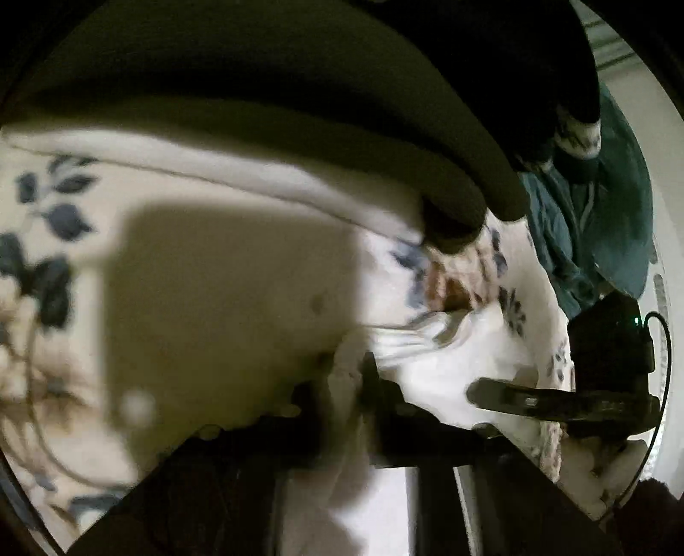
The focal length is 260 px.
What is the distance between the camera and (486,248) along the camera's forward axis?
7.21 inches

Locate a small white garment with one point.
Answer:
[432,368]

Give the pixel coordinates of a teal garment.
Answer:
(590, 240)

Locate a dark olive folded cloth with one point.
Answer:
(257, 120)
